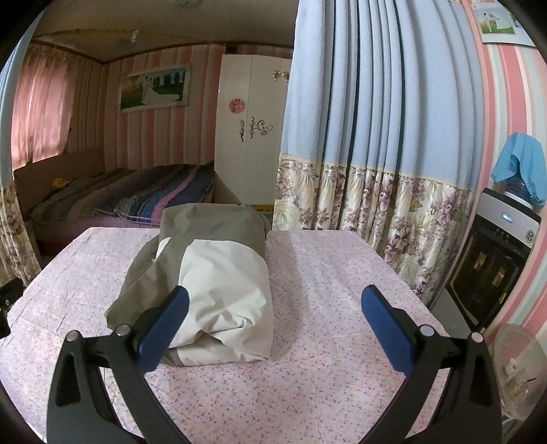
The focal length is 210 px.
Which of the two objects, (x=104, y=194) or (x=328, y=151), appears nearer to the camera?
(x=328, y=151)

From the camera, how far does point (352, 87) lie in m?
0.543

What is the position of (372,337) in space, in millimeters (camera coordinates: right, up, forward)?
(168, -196, 297)

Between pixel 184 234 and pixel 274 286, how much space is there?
21.1 centimetres

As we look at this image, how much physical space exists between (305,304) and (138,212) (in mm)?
1392

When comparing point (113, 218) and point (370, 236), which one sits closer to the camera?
point (370, 236)

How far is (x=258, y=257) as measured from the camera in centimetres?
37.1

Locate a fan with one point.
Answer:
[516,372]

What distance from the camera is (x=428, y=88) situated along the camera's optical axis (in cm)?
51.9

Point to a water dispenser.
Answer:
[496, 260]

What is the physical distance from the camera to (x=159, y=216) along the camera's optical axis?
129.7cm

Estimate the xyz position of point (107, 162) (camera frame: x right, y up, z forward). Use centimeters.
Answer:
(-291.8, 107.6, 269.1)

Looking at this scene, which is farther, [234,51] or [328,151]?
[234,51]

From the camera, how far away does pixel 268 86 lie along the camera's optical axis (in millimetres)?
2253

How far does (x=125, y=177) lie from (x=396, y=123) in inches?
110.58

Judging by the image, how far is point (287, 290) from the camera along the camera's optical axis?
42.3cm

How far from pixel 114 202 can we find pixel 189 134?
1.928 meters

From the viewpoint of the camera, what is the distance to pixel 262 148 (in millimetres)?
2564

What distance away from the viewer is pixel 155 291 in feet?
0.863
